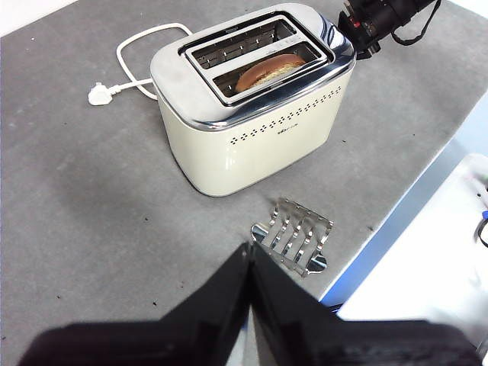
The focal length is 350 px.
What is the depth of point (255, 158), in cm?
46.1
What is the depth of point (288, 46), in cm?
44.7
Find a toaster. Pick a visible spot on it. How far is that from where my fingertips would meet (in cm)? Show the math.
Where the fingertips would meet: at (249, 253), depth: about 13.3 cm
Toaster: at (231, 137), depth: about 39.1 cm
Ahead = object depth - fingertip depth = 39.1 - 13.3 = 25.8 cm
Right of the fingertips: about -2.0 cm
Down from the fingertips: about -7.9 cm
Total distance = sqrt(ahead^2 + right^2 + down^2) = sqrt(25.8^2 + (-2.0)^2 + (-7.9)^2) = 27.1 cm
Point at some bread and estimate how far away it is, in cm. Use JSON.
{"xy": [268, 69], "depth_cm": 42.3}
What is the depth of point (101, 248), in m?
0.484
